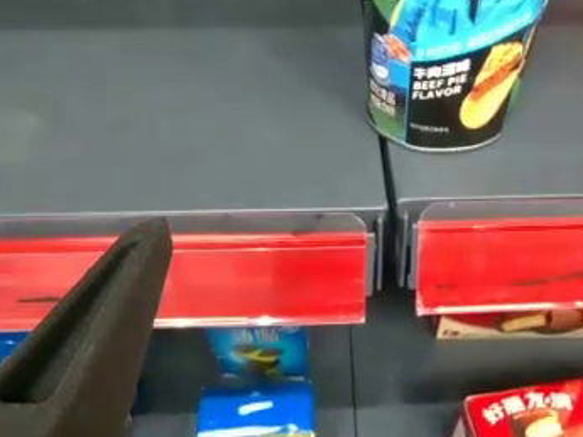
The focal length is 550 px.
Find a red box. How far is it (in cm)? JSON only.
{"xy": [550, 432], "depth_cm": 45.3}
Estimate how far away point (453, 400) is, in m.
0.574
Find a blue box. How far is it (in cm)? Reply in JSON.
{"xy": [257, 420], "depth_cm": 43.8}
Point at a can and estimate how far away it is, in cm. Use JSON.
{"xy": [457, 2], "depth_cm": 18.5}
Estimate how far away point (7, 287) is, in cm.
21.5
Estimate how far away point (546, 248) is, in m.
0.214
